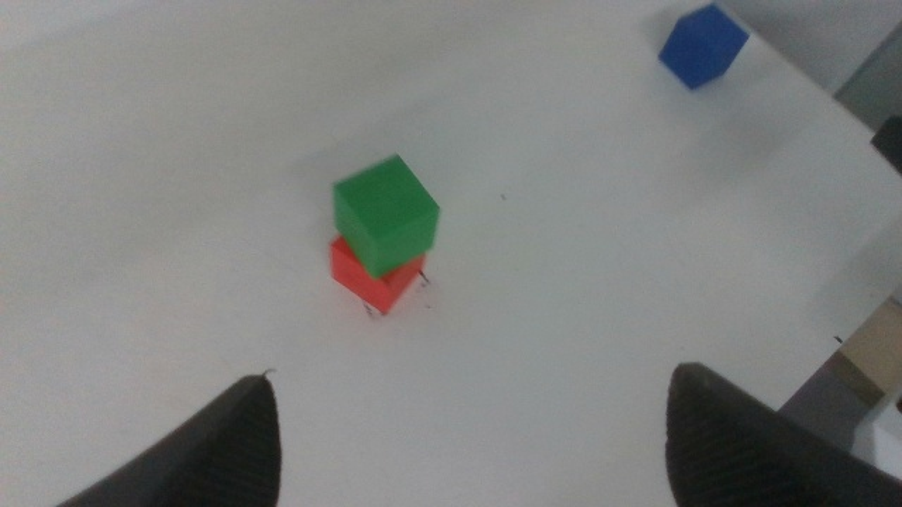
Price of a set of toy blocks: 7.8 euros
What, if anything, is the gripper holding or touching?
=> The gripper isn't holding or touching anything.
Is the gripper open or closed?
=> Open
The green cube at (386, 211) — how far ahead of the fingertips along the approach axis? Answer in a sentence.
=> Looking down the gripper's axis, the fingertips are behind the green cube at (386, 211) by 28.9 cm.
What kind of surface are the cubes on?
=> A plain white tabletop
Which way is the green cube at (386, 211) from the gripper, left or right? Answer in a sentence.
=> To line up with the green cube at (386, 211), the gripper must shift left.
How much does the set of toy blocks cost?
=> The set of toy blocks costs 7.8 euros.
